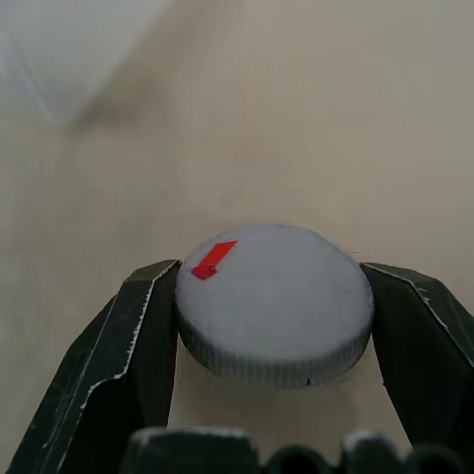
Does the width of the lid exceed 0.03 meters?
yes
Looking at this photo, what's the depth of the lid? Roughly is fine. Tell me briefly.
It's about 0.08 meters away.
